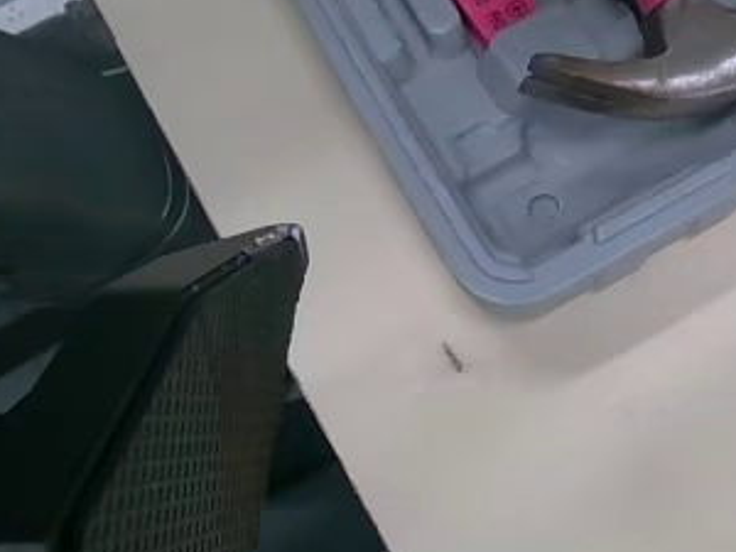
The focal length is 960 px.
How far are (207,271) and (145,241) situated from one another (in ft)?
1.204

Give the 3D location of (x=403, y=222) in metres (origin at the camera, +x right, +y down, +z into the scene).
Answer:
(0.008, -0.013, 0.231)

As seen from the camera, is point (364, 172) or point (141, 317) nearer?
point (141, 317)

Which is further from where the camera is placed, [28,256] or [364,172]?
[28,256]

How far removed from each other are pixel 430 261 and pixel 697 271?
0.202 ft

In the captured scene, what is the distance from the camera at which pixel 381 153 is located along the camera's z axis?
0.782ft

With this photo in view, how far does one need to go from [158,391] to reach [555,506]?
0.479 feet

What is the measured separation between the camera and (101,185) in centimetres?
41.0

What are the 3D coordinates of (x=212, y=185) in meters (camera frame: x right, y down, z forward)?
(-0.037, -0.023, 0.243)

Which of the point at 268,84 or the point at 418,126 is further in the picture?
the point at 268,84

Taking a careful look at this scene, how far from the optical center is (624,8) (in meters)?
0.222

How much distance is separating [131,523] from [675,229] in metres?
0.156

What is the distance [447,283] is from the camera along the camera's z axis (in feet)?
0.735

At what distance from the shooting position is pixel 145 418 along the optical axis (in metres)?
0.071

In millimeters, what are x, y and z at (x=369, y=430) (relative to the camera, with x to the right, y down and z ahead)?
(1, 32, 216)

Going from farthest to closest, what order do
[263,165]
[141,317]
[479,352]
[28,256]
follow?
1. [28,256]
2. [263,165]
3. [479,352]
4. [141,317]

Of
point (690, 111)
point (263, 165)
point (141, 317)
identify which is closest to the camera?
point (141, 317)

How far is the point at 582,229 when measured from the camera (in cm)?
21.3

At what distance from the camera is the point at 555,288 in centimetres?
20.0

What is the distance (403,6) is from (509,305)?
0.280 feet

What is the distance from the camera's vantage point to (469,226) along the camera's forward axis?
0.207 metres

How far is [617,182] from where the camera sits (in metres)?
0.215
